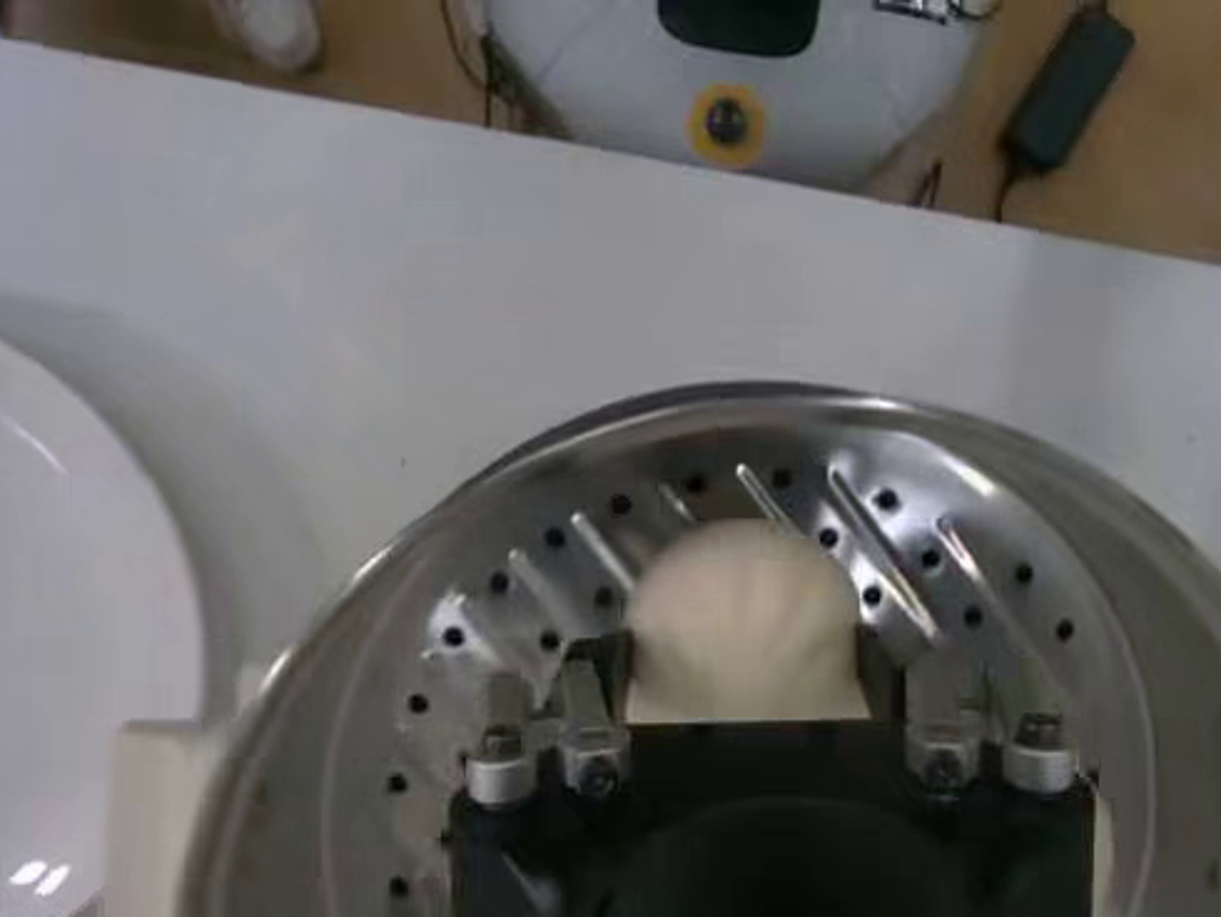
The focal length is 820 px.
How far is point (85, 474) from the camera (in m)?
0.370
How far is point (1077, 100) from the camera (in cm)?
111.8
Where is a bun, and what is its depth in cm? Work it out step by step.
Position in the image: (746, 619)
Opposite edges: (629, 622), (856, 616)
Size in the image = √((856 - 629)² + (622 - 616)²) = 227 px
Physical size ≈ 6.4 cm
Distance = focal length · physical size / size in the image = 820 · 6.4 / 227 = 23.1 cm
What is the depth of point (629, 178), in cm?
39.3
